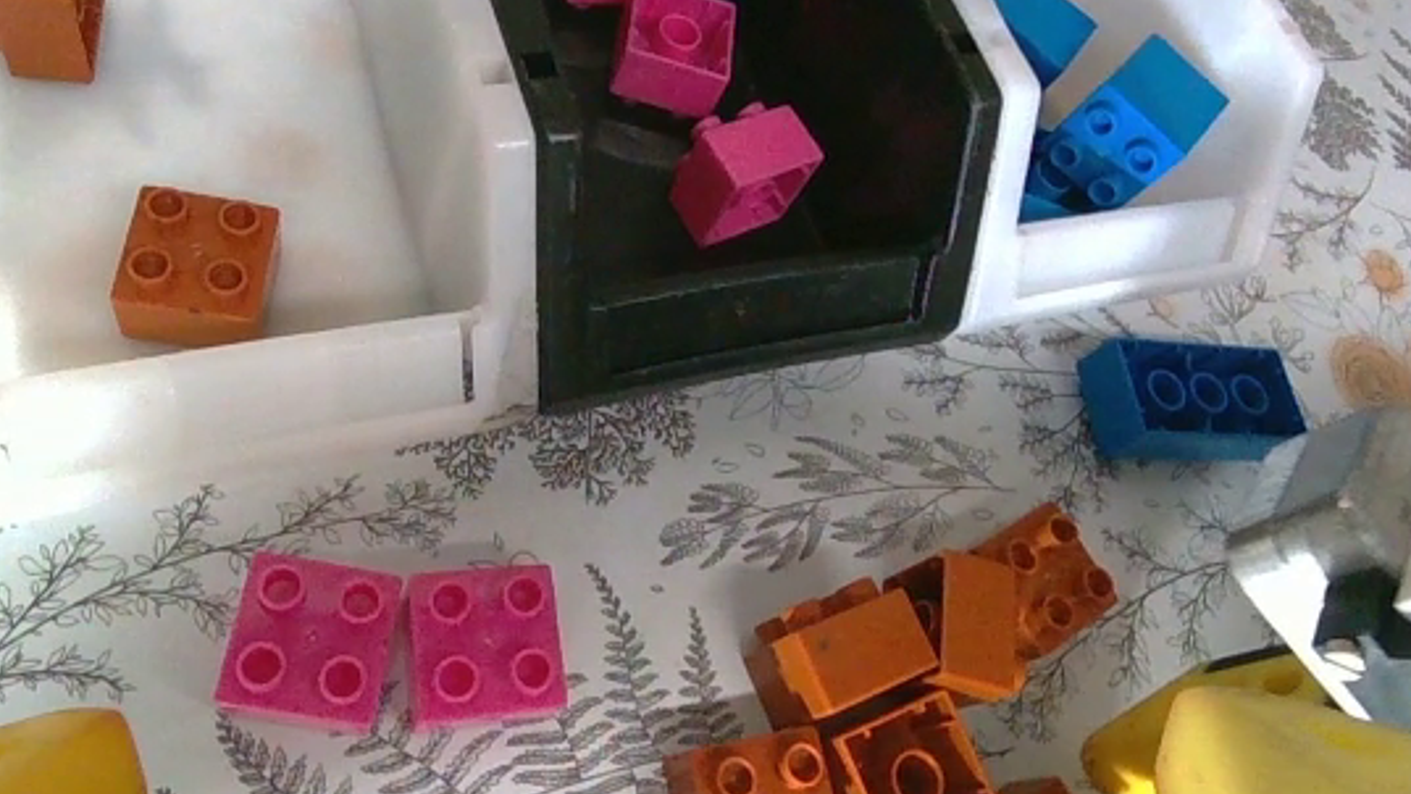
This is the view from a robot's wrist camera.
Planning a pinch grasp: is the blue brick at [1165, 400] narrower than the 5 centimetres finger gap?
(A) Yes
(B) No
A
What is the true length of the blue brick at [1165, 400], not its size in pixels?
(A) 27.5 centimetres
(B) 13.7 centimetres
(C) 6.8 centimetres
C
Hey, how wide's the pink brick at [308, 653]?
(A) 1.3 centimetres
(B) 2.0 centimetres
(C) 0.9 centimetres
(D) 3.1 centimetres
D
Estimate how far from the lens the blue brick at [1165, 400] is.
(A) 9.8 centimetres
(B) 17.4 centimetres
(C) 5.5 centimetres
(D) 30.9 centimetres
D
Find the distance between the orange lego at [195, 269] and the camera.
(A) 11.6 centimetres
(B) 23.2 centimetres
B
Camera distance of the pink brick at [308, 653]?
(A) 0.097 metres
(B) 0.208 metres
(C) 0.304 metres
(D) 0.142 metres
B
